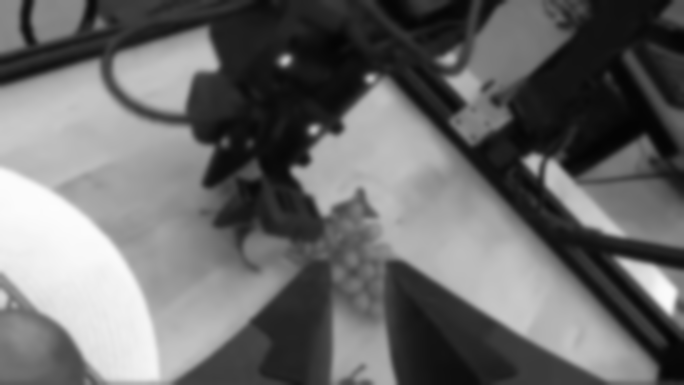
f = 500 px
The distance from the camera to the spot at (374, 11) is 0.313 meters.
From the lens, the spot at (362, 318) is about 0.496 meters away.
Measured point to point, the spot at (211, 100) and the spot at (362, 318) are 0.271 meters apart.
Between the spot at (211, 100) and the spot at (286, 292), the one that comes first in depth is the spot at (286, 292).
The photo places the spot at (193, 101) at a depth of 0.340 meters.
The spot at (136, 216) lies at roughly 0.435 meters from the camera.
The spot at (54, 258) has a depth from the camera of 0.377 meters.
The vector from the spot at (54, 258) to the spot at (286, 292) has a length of 0.367 meters.
